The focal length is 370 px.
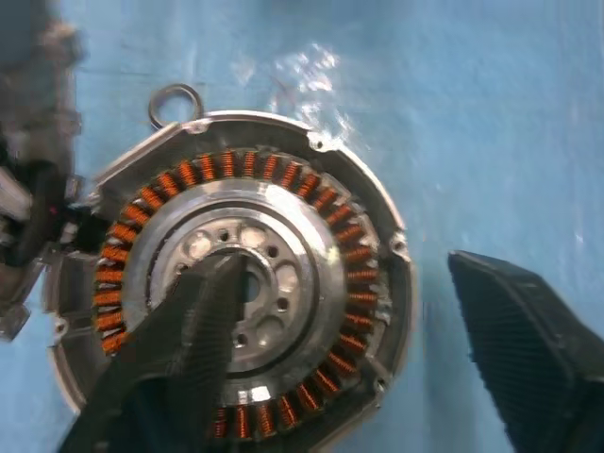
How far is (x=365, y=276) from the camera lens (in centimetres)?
11.5

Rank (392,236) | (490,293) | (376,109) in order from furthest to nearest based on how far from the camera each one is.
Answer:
(376,109) → (392,236) → (490,293)

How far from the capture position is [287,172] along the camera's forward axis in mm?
114

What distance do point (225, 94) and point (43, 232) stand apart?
3.11 inches

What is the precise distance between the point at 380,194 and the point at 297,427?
7.0 centimetres

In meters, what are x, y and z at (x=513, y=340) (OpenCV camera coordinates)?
(0.041, 0.021, 0.072)

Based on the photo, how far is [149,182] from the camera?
0.112m

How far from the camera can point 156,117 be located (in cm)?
14.0

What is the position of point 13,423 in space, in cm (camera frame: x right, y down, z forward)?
(-9.8, 6.4, 12.2)

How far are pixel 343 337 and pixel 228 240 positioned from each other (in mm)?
44

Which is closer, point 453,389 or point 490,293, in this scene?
point 490,293

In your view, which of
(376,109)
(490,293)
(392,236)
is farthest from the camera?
(376,109)

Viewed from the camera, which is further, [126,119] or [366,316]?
[126,119]

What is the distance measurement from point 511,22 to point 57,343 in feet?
0.634

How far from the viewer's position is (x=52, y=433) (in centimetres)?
12.2

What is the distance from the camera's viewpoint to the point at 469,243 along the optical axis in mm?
127

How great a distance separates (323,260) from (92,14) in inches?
5.62

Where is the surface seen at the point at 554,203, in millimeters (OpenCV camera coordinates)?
(88, -10, 130)

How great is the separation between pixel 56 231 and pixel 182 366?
70 millimetres

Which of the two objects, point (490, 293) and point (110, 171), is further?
point (110, 171)

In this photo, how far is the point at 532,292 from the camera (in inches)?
2.87

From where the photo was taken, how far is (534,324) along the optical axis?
66mm

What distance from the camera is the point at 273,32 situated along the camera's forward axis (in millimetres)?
144
